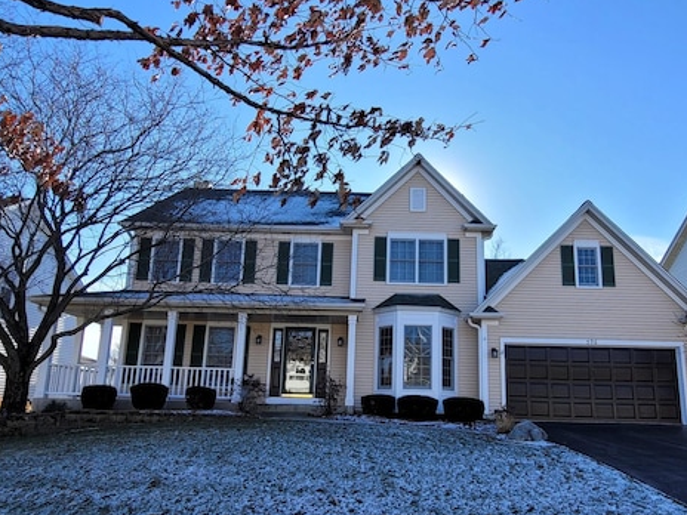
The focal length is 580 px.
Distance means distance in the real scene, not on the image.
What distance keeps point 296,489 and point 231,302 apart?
8715 mm

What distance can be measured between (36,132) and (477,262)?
506 inches

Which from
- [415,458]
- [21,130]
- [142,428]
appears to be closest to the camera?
[21,130]

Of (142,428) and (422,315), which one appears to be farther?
(422,315)

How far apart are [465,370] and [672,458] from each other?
6.26m

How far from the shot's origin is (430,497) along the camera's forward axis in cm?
646

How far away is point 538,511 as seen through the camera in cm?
611

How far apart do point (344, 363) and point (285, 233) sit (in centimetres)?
410

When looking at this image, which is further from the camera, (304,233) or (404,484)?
(304,233)

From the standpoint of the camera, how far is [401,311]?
15.2 meters

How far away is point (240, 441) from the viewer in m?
9.31

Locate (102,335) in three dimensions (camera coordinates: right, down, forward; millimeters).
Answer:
(-6243, 2016, 15025)

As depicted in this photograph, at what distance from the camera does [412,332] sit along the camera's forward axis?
15204 mm

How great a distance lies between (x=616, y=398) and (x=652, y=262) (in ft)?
12.0

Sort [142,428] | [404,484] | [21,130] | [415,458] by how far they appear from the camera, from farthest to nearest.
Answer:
[142,428]
[415,458]
[404,484]
[21,130]

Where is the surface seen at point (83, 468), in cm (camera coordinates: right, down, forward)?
(-342, 278, 761)

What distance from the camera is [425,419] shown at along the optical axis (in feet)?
45.5

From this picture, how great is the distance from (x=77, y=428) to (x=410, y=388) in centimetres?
779

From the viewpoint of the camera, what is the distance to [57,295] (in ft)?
38.2

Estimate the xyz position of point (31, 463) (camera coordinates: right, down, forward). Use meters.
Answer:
(-4.36, 2.89, 8.07)

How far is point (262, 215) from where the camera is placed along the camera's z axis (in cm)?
1727

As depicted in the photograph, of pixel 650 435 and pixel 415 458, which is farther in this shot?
pixel 650 435

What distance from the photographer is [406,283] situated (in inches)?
640
